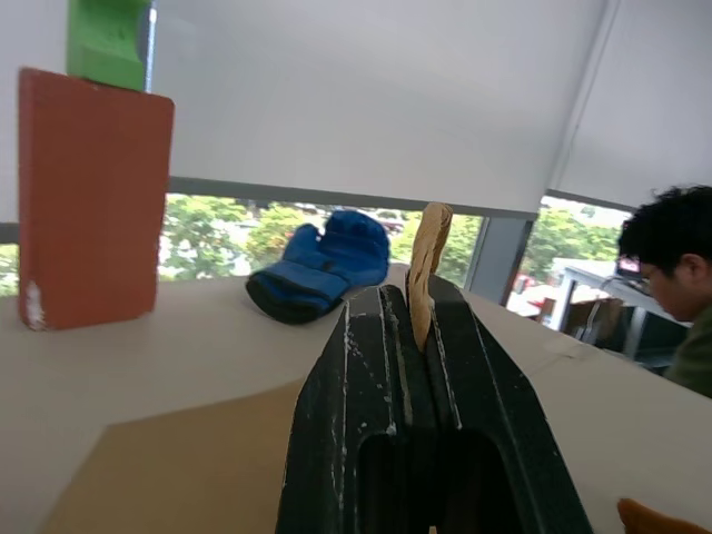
Point to the blue boxing glove.

(324, 266)

Point to a person.

(673, 279)

